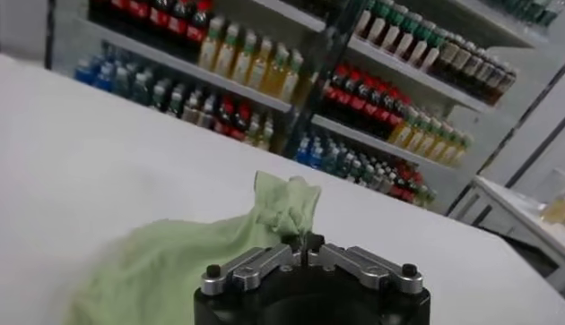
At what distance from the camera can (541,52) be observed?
1360mm

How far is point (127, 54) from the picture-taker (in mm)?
1377

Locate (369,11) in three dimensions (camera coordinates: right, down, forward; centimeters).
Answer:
(35.7, -62.3, 122.1)

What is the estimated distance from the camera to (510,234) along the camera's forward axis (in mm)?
2619

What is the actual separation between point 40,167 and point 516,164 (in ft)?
9.79

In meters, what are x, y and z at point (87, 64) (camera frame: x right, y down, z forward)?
(-0.792, -0.400, 1.202)

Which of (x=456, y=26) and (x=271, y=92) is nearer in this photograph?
(x=271, y=92)

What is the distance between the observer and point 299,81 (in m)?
1.32

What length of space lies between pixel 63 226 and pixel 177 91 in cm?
111.3

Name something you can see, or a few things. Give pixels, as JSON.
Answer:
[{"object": "pinched fabric", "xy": [285, 203]}]

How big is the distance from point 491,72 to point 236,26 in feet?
3.93

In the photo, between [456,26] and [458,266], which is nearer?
[458,266]

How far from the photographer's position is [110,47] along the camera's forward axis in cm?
138.0

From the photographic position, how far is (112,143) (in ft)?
1.47

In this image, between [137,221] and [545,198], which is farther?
[545,198]

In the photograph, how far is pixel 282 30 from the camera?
1.46 metres

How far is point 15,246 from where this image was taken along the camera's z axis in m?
0.27

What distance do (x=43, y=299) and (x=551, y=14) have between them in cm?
192.3
